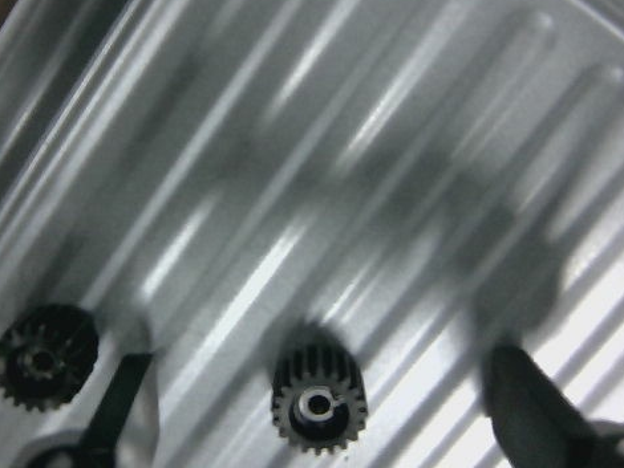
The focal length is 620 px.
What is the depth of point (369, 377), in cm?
14.7
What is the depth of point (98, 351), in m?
0.15
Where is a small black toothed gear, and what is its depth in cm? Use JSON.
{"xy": [47, 354], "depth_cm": 14.1}
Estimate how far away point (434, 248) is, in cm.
14.1
